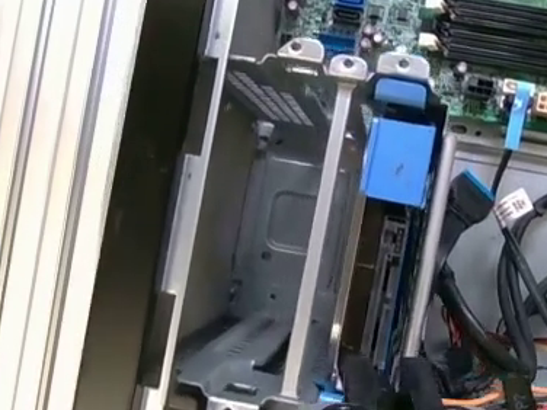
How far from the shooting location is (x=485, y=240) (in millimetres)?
324

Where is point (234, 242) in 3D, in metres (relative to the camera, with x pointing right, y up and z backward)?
(-0.022, -0.022, -0.341)

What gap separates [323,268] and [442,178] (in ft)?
0.170

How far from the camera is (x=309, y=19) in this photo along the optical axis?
0.335m

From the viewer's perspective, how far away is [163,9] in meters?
0.185

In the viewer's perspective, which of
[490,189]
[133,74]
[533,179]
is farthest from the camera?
[533,179]

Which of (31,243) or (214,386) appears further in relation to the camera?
(31,243)

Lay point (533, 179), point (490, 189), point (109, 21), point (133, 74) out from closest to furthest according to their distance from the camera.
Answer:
1. point (133, 74)
2. point (490, 189)
3. point (533, 179)
4. point (109, 21)

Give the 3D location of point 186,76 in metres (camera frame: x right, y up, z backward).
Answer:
(-0.026, 0.040, -0.184)

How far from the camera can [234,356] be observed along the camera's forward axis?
0.237m

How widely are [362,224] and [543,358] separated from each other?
191 millimetres

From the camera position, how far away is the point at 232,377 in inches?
8.54

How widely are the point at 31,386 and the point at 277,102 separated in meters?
0.245

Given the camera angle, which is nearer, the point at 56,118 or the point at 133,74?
the point at 133,74

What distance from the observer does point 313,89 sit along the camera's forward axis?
8.87 inches

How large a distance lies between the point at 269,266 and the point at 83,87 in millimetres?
162

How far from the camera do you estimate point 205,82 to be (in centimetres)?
18.7

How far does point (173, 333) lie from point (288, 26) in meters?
0.211

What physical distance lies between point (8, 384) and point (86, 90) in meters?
0.191

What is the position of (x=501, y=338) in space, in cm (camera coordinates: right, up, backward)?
(12.4, -7.3, -29.8)

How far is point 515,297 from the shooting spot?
28.1cm

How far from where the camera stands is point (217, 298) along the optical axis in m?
0.308

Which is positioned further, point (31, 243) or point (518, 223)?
point (31, 243)
